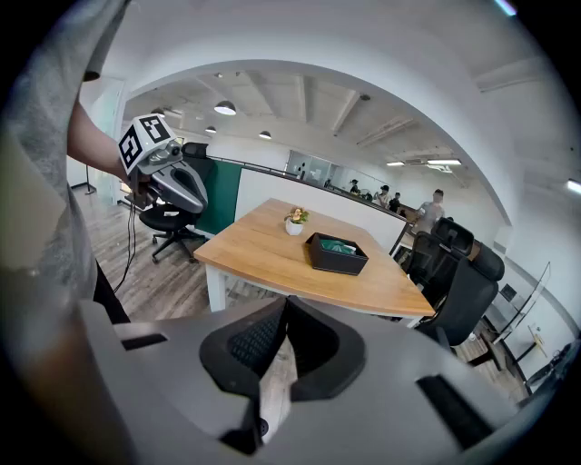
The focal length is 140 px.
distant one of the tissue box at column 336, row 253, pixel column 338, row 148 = pixel column 338, row 148
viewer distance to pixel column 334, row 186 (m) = 5.837
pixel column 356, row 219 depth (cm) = 131.0
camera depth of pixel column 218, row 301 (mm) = 497
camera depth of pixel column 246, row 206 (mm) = 1385
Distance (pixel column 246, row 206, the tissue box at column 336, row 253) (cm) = 116.1
